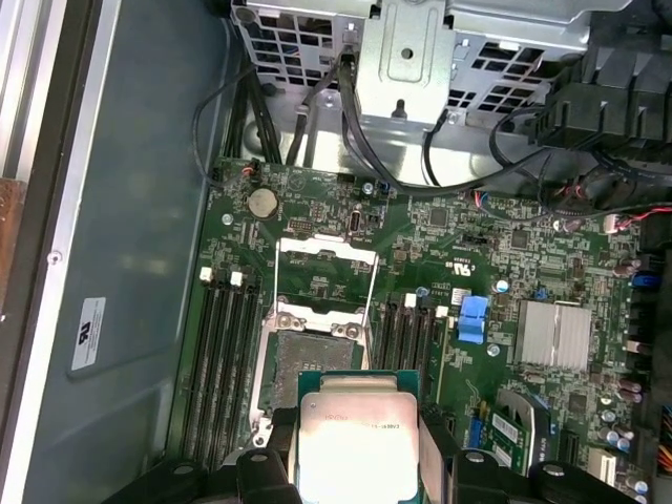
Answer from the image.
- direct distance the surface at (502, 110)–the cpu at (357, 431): 10.0 in.
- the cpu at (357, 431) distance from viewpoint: 5.7 in.
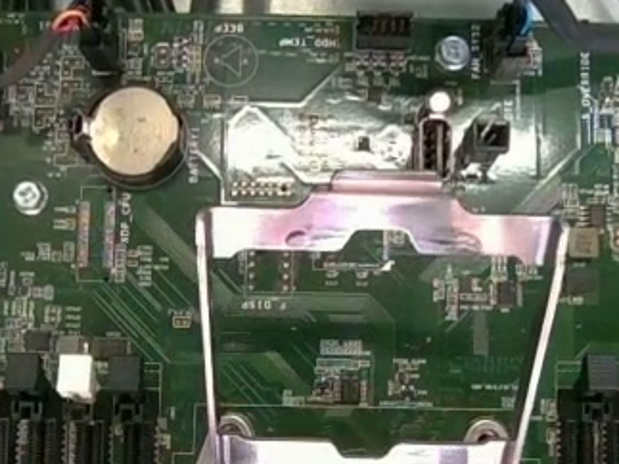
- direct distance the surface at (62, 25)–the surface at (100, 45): 0.4 in.
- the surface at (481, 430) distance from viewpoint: 6.3 in.
